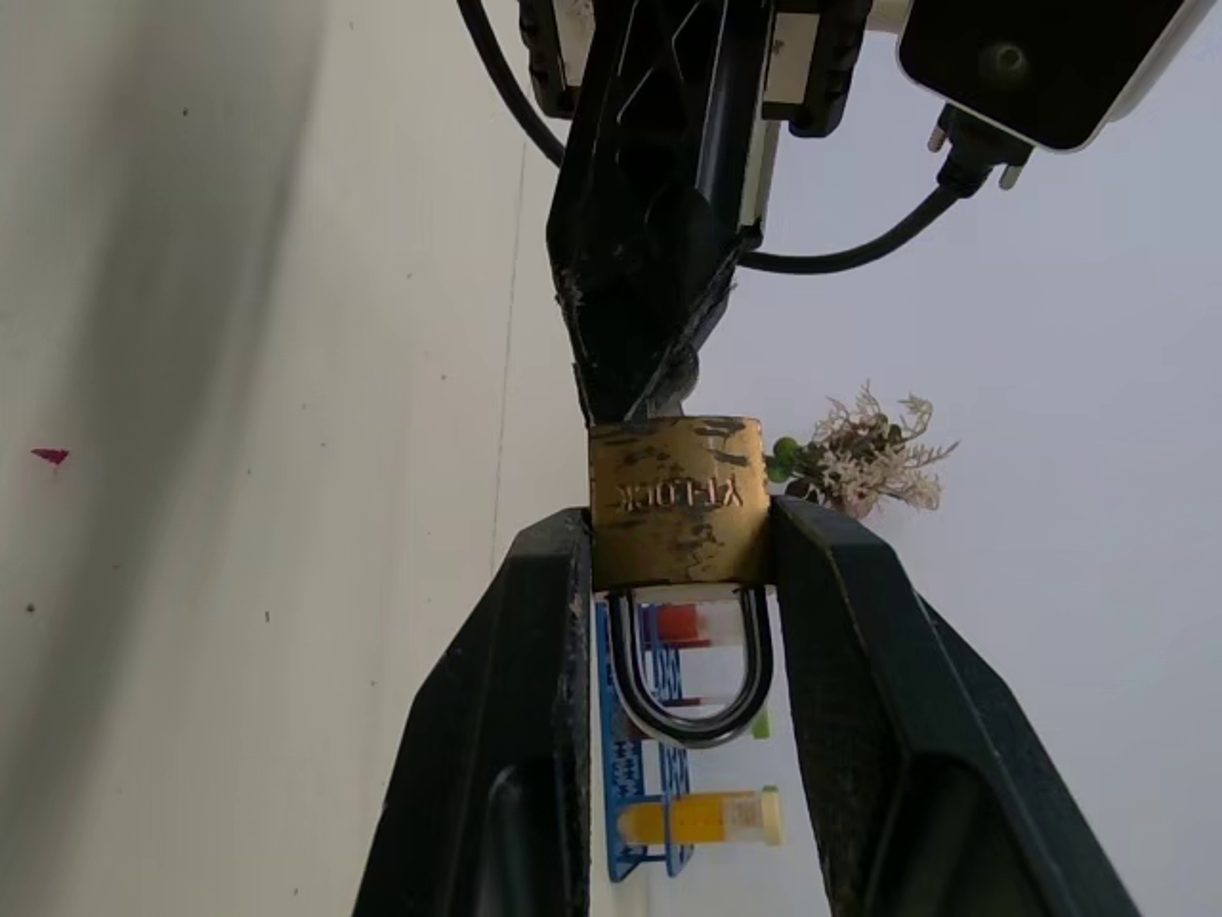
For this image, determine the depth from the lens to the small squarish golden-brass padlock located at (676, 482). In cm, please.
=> 9.8 centimeters
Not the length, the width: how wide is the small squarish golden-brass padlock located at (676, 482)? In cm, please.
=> 2.3 centimeters
